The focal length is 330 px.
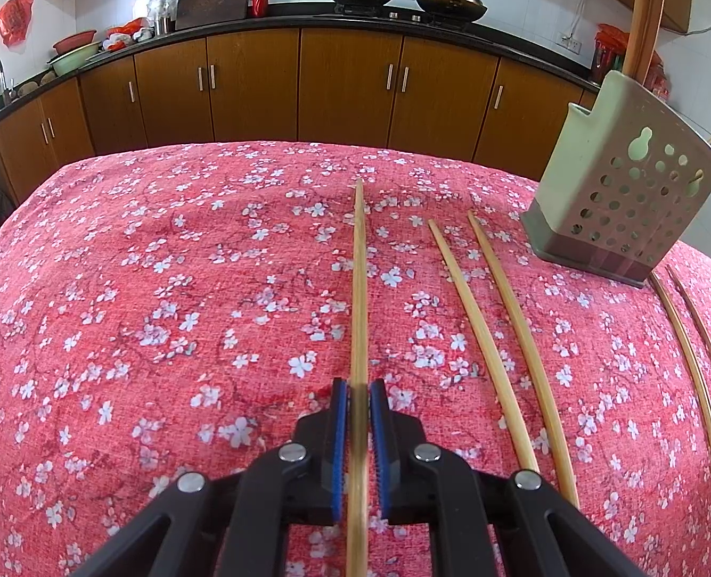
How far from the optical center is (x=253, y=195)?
0.703 feet

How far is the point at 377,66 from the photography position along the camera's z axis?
104.7 centimetres

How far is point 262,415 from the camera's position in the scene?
0.117 meters

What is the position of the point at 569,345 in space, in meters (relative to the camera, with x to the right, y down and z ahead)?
(0.122, 0.030, 0.155)

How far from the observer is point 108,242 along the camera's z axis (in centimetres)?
17.6

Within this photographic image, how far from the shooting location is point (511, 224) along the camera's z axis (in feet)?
0.762

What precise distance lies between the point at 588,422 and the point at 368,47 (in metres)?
1.308

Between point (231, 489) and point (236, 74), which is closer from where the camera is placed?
point (231, 489)

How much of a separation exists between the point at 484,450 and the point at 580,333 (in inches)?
4.06

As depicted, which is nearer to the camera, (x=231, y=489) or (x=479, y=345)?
(x=231, y=489)

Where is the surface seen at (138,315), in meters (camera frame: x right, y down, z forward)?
(-0.112, 0.012, 0.142)

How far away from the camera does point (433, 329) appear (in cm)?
15.5

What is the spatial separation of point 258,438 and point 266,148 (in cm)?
25.7

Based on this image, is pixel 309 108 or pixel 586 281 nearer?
pixel 586 281

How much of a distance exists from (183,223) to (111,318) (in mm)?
81

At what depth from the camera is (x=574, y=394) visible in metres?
0.134

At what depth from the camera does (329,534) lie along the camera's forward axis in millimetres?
89

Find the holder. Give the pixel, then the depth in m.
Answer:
(619,191), 0.156 m
